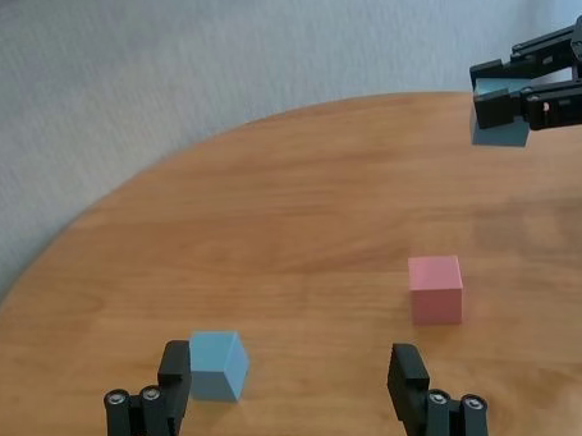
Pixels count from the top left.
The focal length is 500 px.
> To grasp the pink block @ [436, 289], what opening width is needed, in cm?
3.0cm
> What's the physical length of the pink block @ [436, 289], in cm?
4.2cm
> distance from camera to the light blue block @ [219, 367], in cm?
29.0cm
